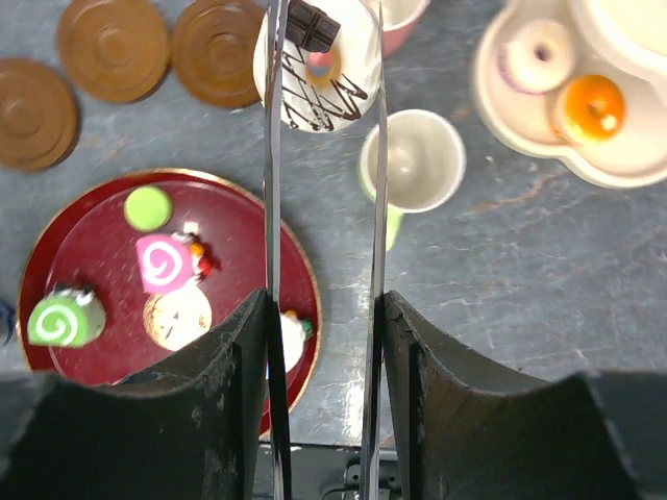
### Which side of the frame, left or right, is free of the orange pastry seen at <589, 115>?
left

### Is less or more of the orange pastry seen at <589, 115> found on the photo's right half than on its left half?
more

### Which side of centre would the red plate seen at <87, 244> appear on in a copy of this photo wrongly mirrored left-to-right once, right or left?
right

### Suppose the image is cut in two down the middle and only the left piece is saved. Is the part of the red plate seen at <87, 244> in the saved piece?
yes

